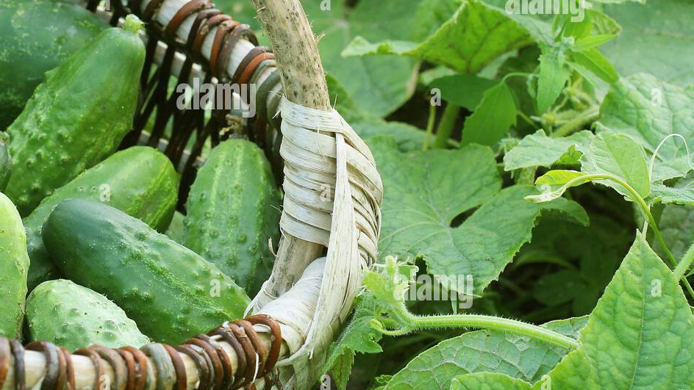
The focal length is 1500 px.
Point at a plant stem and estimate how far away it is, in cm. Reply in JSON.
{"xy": [494, 326], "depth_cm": 58.5}
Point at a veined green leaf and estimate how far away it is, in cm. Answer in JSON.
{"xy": [448, 200], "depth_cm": 70.4}
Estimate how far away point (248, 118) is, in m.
0.688
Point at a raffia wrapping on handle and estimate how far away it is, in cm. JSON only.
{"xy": [328, 222], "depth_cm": 59.2}
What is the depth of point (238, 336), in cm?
54.7
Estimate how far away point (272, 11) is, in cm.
58.2
